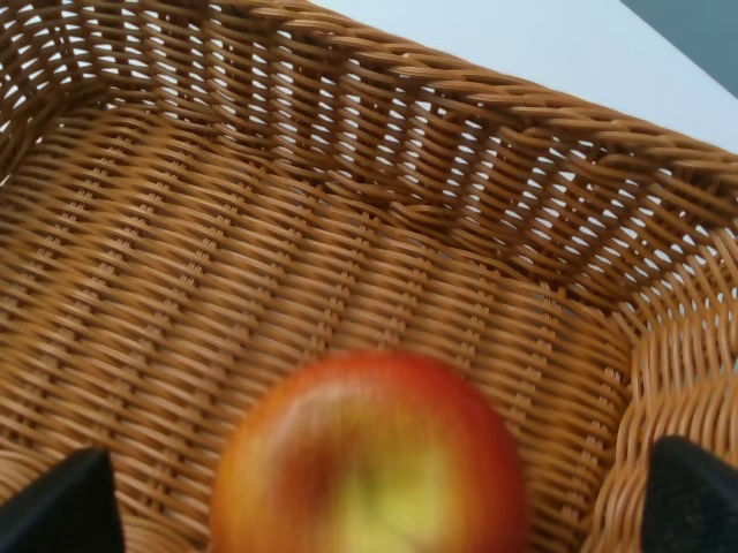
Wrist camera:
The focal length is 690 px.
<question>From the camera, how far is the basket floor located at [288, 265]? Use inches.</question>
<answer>10.3 in</answer>
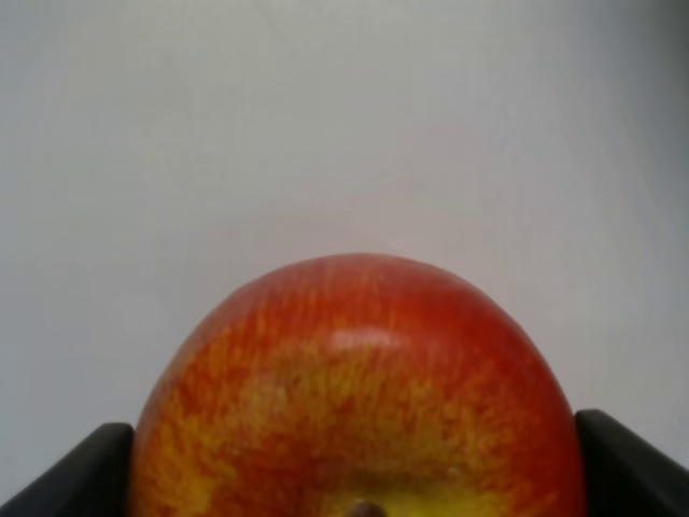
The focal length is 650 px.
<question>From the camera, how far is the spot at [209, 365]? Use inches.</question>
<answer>3.8 in</answer>
